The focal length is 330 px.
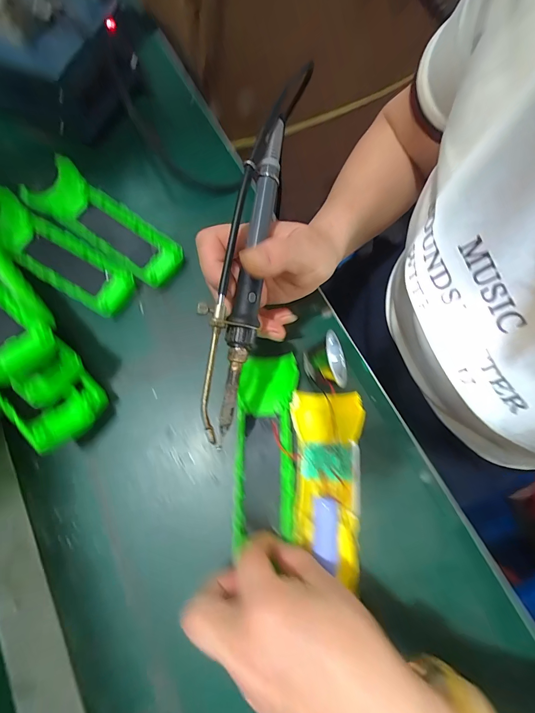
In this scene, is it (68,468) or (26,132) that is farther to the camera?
(26,132)

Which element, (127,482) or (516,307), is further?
(127,482)

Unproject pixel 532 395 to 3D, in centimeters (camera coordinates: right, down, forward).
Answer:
(15.4, 2.3, 19.2)

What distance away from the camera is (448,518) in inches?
10.06

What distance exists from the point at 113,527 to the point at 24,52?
456mm

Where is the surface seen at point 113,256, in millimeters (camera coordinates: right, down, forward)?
(-140, -90, 298)

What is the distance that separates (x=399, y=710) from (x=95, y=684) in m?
0.213

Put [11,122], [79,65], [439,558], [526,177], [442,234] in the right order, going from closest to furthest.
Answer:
[526,177], [442,234], [439,558], [79,65], [11,122]

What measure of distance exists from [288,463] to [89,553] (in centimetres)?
17.1

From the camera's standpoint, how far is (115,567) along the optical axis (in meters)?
0.256

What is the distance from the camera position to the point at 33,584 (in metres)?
0.246

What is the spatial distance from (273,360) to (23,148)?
41.6cm

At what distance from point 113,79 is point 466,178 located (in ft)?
1.214

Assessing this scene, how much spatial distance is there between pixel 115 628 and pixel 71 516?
0.088 meters

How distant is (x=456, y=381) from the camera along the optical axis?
0.802 ft

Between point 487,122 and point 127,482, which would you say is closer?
point 487,122

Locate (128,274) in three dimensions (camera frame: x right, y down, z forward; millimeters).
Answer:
(-125, -74, 296)

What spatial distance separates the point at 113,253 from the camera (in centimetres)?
30.0

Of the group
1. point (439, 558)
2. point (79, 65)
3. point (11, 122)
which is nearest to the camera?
point (439, 558)

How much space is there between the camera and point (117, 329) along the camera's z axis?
0.300m

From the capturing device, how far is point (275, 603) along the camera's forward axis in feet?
0.556

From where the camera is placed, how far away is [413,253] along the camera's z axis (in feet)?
0.827

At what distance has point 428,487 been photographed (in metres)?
0.262
